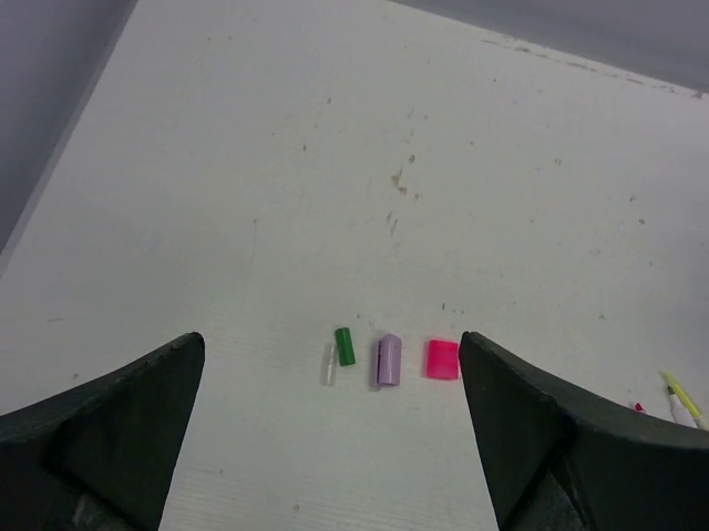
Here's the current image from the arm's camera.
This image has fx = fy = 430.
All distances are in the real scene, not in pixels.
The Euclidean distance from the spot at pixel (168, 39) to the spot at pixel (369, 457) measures 17.2 in.
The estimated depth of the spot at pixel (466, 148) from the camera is 17.6 in.
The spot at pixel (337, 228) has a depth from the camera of 15.5 in.
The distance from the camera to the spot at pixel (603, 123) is 19.2 in.
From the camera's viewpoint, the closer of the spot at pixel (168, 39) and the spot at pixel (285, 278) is the spot at pixel (285, 278).
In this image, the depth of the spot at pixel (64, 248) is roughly 13.7 in.
